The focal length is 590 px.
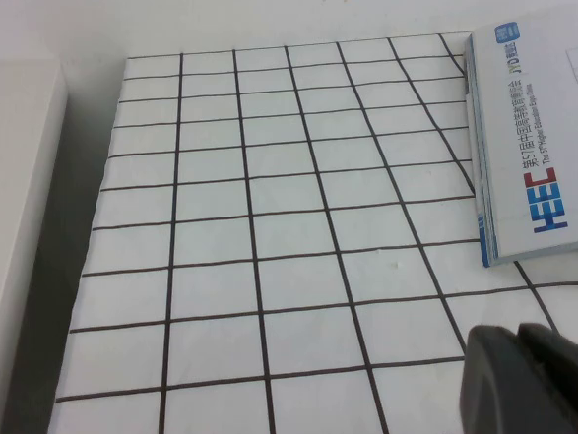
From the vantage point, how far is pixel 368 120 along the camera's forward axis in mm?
510

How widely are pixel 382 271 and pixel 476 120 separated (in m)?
0.191

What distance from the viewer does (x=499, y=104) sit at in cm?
47.9

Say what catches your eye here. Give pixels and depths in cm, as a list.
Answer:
- white block [4,250]: 39.6 cm

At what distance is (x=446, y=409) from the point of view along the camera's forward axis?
299mm

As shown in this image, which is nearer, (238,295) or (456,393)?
(456,393)

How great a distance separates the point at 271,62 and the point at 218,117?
0.113m

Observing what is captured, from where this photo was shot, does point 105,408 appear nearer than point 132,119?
Yes

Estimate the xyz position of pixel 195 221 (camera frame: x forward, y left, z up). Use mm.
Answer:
(413, 65, -3)

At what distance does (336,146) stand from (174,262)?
0.172 metres

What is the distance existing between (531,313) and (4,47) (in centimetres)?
54.3

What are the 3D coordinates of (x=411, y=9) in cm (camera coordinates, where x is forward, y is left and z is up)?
(60.7, -12.3, 21.0)

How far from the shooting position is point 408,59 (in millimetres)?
594

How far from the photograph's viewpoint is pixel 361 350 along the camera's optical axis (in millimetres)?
327

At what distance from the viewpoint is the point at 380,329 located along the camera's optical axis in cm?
33.7

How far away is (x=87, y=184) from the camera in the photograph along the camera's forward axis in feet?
2.338

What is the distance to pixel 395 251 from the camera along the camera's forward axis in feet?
1.265

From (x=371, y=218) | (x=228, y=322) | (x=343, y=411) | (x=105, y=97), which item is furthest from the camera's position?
(x=105, y=97)
